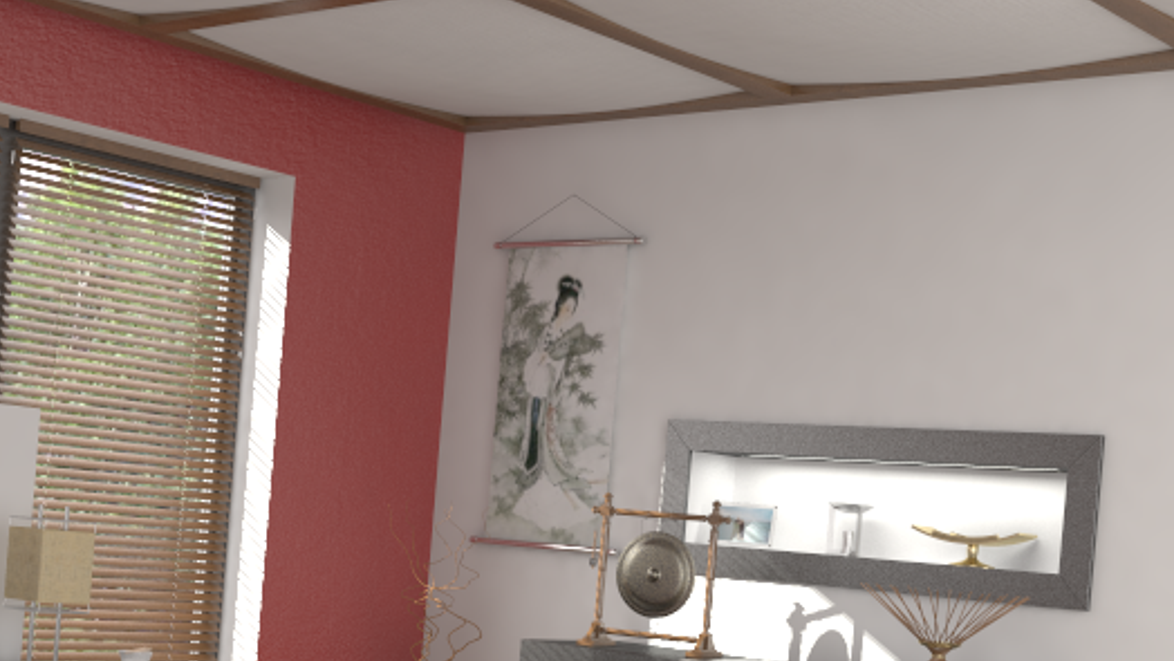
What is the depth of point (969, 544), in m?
6.086
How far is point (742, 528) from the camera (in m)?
6.664
